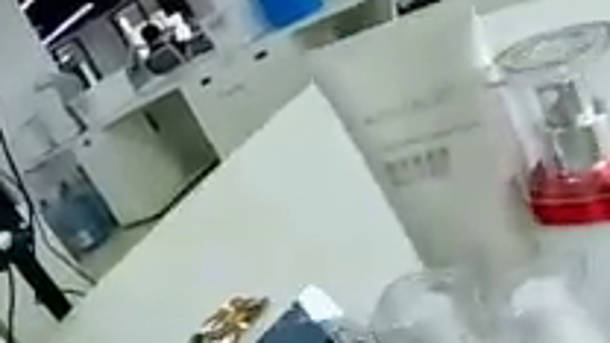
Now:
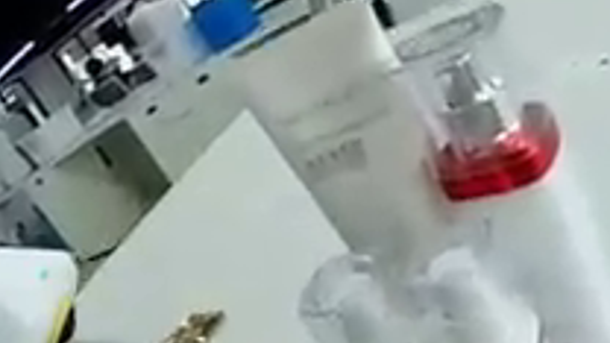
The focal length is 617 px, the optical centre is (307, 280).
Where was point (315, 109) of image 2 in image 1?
[402, 111]
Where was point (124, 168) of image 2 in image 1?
[172, 136]
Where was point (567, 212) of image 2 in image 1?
out of view
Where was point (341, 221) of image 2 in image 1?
[418, 232]
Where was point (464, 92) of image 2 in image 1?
[566, 113]
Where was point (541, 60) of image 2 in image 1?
out of view
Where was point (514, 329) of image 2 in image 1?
out of view
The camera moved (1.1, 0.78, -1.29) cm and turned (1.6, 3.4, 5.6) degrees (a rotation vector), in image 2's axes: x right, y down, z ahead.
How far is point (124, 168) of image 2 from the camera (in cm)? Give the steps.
Same point in image 1: (172, 136)
Lens distortion: too large to triangulate
Depth ≈ 390.7 cm
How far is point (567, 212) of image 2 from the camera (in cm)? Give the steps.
Same point in image 1: out of view, so can't triangulate
Depth ≈ 18.0 cm
